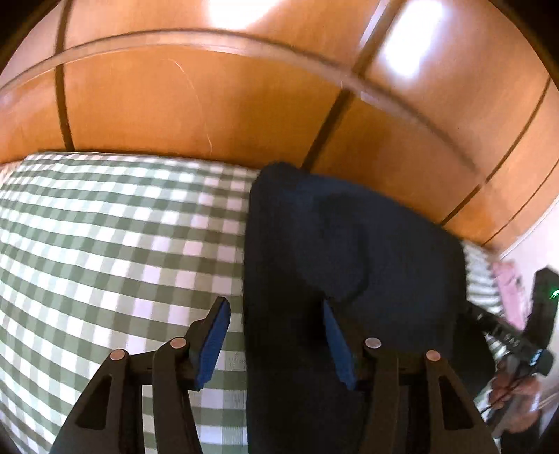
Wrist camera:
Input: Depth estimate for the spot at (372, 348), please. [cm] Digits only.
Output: 6.8
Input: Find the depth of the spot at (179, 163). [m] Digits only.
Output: 0.192
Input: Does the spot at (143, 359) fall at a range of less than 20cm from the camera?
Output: Yes
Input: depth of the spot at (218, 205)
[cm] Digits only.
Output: 17.7
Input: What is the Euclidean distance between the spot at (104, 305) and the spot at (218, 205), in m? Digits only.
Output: 0.122
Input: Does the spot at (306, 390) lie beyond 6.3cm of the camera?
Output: Yes
